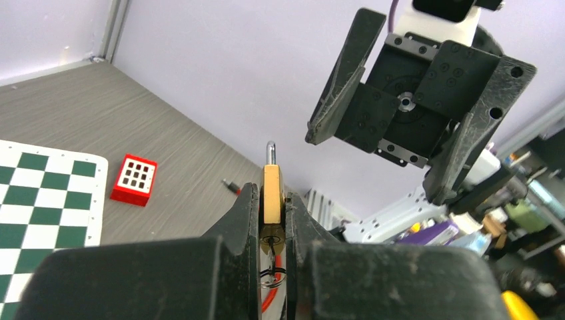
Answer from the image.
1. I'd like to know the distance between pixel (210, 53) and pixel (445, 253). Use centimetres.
83.2cm
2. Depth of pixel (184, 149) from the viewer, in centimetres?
73.3cm
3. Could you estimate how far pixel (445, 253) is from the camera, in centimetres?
3.4cm
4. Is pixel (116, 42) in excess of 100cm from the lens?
no
